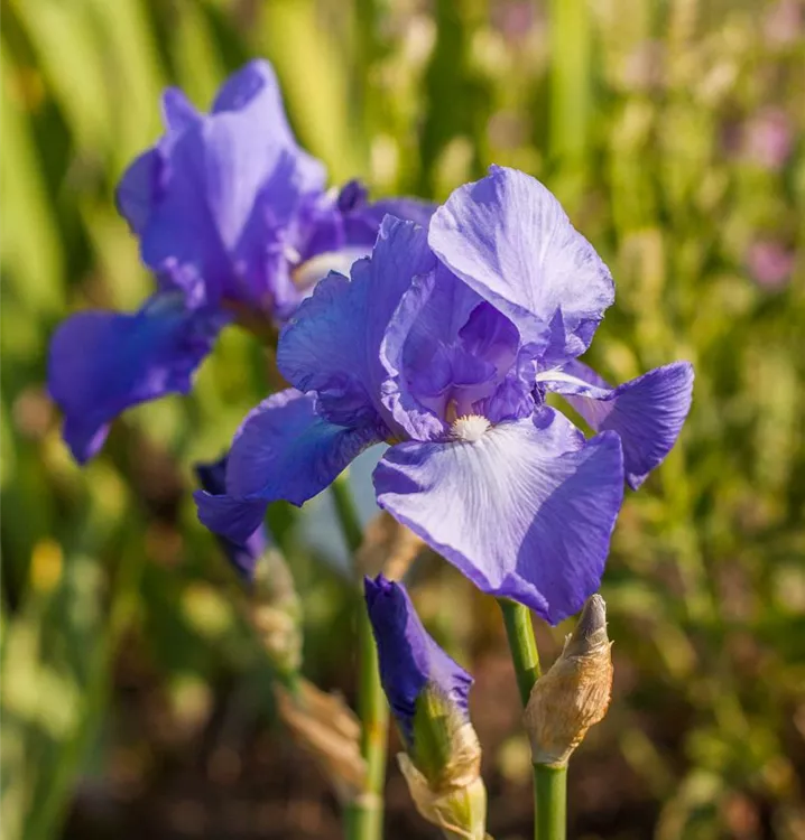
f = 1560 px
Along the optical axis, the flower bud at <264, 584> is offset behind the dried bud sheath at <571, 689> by 11.7 cm.
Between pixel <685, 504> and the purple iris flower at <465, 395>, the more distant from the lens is pixel <685, 504>.
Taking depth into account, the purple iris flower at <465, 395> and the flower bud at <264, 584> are 11.9 cm apart.
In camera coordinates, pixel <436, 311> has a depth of 36.7 cm.
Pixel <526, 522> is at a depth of 33.6 cm.
